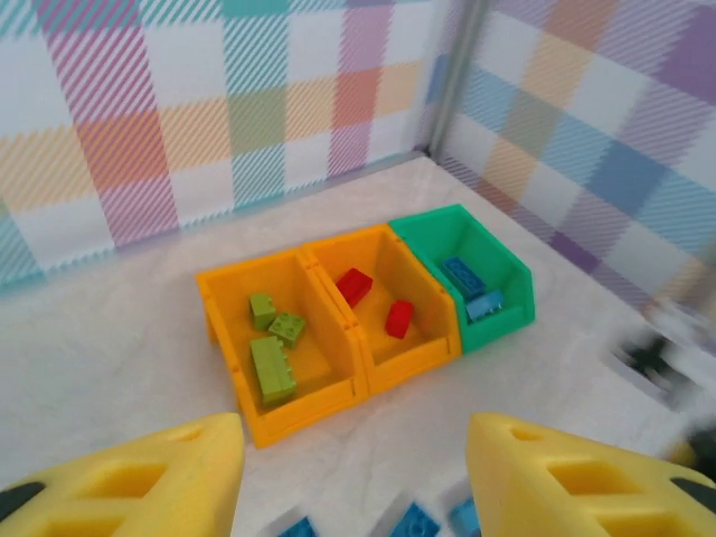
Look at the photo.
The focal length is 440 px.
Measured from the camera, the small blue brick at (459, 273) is 59.1 cm away.
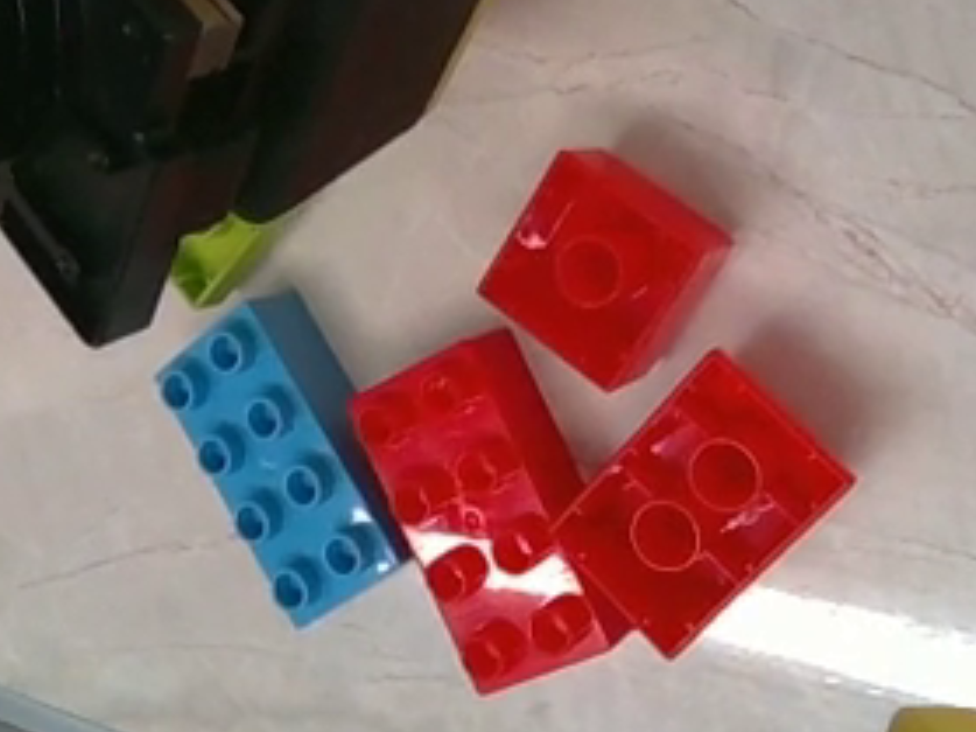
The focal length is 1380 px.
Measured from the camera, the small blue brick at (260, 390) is 28.7 cm away.
